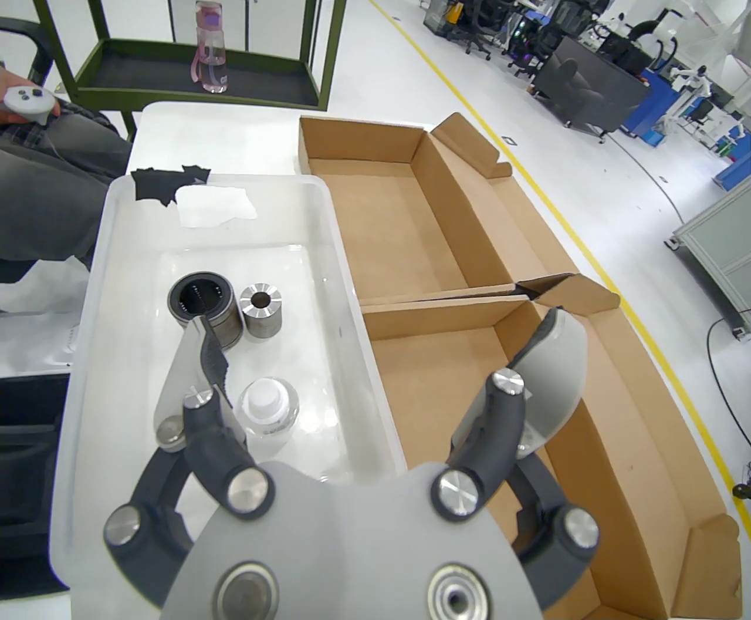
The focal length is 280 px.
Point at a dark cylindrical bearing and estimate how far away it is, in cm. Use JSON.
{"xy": [199, 293], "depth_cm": 26.0}
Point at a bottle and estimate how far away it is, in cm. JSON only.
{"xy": [209, 63], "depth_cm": 77.7}
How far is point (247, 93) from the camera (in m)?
0.860
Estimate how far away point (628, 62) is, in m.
2.385
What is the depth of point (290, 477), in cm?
6.0
